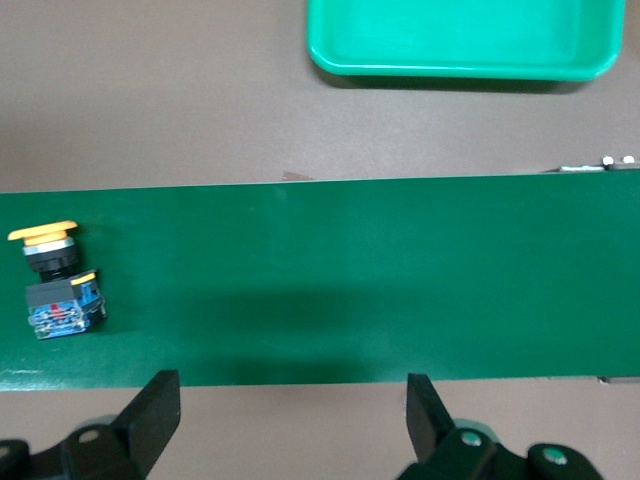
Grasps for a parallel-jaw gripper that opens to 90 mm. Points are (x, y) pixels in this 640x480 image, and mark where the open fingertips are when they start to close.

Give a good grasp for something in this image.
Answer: [[29, 282], [100, 268]]

